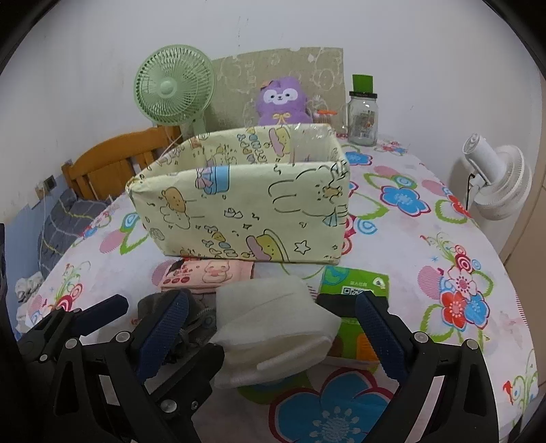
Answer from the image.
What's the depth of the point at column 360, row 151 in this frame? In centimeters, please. It's 42.7 centimeters away.
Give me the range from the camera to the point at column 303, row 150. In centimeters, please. About 25.8 centimeters.
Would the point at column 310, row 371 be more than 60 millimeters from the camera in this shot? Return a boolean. true
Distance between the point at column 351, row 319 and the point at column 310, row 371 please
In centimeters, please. Looks like 4.6 centimeters.
